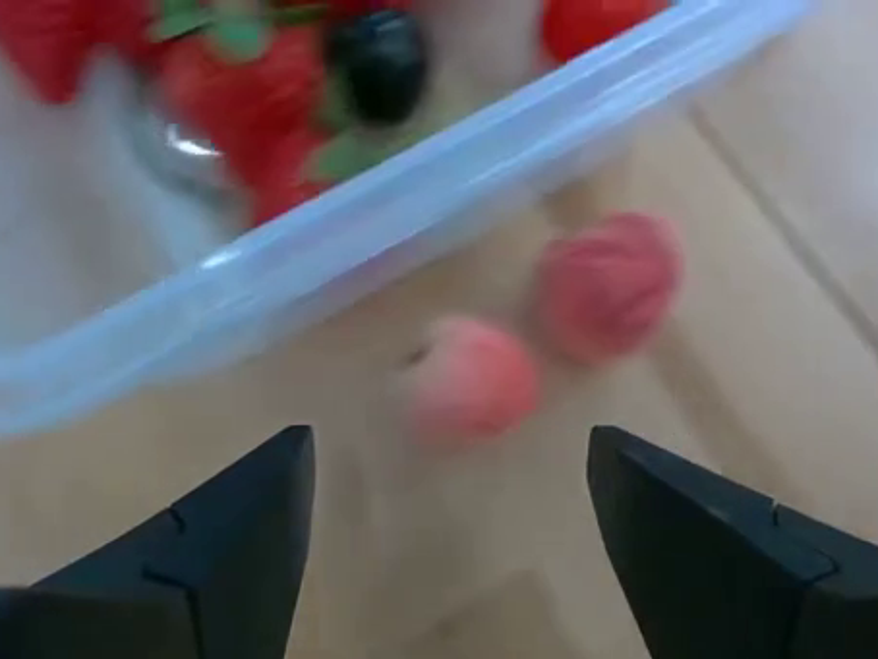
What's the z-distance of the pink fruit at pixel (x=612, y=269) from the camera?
12 centimetres, roughly.
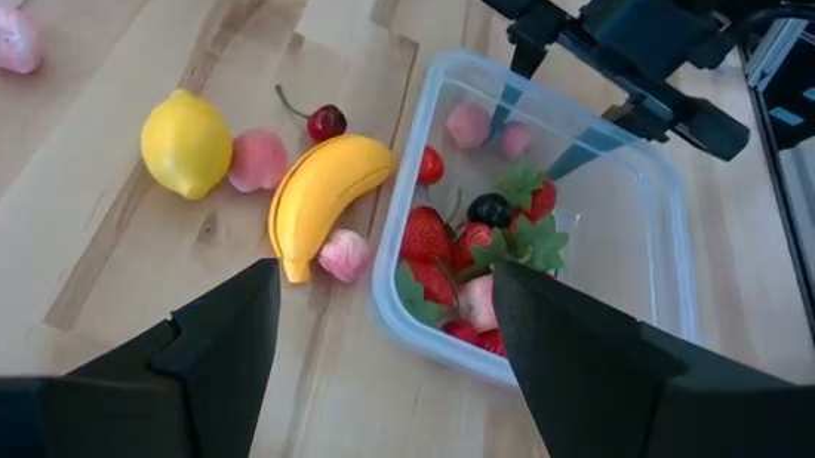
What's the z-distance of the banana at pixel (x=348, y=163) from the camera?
26 centimetres, roughly.
